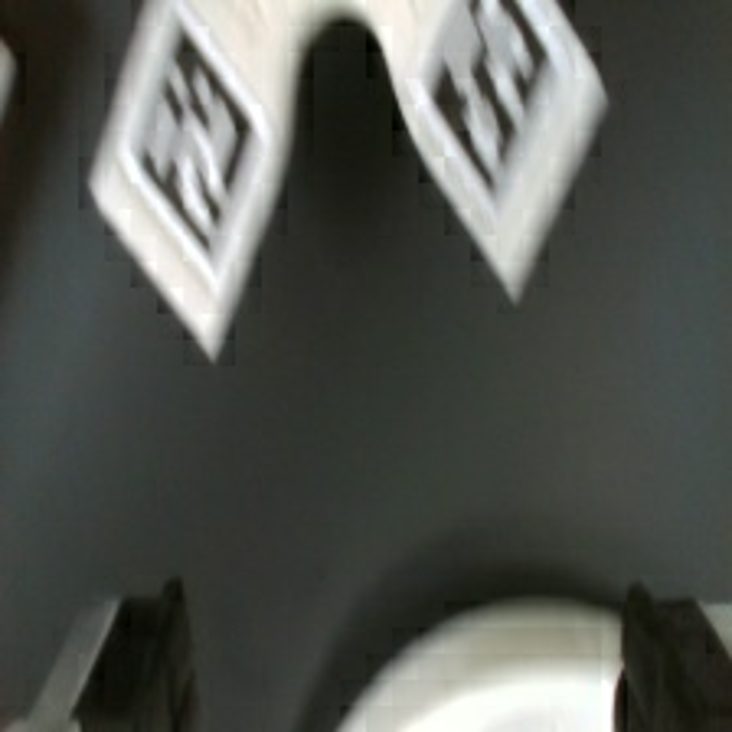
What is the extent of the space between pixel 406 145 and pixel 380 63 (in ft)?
0.05

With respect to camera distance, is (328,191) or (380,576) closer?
(328,191)

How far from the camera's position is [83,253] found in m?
0.16

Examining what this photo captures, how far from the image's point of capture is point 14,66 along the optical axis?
15.1 centimetres

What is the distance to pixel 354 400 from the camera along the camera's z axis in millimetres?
168

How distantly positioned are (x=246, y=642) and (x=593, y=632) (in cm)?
12.0

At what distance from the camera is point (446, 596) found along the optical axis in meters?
0.18

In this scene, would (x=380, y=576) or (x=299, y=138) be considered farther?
(x=380, y=576)

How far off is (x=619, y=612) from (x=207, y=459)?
0.475ft

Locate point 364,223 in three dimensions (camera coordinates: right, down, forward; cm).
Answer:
(-0.2, -2.4, 15.9)

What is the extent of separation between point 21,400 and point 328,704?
0.387 ft

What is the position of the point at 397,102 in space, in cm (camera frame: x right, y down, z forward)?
(0.8, -4.3, 15.4)

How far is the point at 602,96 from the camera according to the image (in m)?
0.15

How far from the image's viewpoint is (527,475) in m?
0.17

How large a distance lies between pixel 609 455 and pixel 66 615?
0.19 metres

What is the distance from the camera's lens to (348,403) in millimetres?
169

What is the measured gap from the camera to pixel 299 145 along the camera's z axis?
0.511 feet

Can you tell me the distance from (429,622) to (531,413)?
54mm

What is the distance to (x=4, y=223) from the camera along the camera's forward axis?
15.8 cm

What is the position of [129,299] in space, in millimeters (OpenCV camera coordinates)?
(-76, -11, 163)
